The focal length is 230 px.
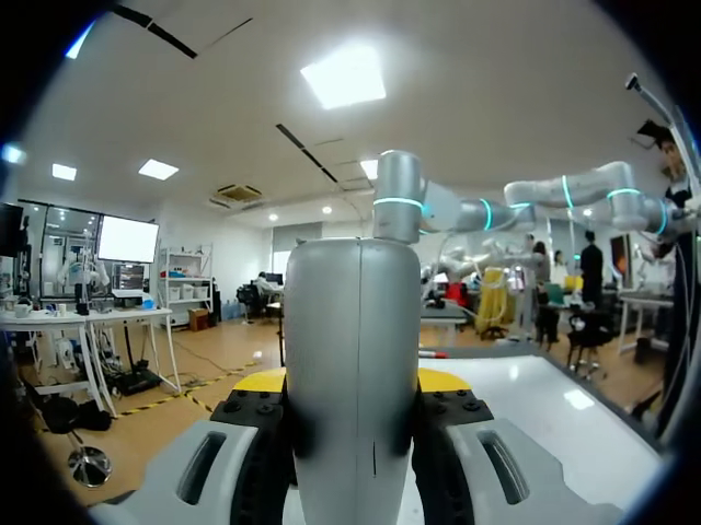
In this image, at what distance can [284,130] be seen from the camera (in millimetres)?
2126

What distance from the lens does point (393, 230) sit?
42.0 centimetres

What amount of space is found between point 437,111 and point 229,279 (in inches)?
198.77

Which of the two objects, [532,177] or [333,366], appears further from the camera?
[532,177]

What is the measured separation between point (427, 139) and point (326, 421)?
9.606 ft

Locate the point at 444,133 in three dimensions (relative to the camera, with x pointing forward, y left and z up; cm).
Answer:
(218.5, -100.8, 157.3)

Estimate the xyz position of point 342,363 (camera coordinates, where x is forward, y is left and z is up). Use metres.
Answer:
(0.071, 0.004, -0.030)

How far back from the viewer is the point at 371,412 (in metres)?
0.069

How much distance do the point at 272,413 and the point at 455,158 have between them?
11.036ft

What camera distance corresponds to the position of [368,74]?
1337 millimetres

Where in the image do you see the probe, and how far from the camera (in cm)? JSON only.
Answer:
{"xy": [353, 373], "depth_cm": 7.0}

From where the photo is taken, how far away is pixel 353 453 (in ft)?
0.214

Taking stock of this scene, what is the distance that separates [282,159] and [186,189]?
2.079 m

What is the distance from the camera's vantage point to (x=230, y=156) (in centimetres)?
249.0

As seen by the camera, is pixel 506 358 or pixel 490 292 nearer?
pixel 506 358

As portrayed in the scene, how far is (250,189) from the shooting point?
361.3 centimetres

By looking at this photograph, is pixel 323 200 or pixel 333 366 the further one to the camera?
pixel 323 200

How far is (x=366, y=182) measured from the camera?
144.38 inches
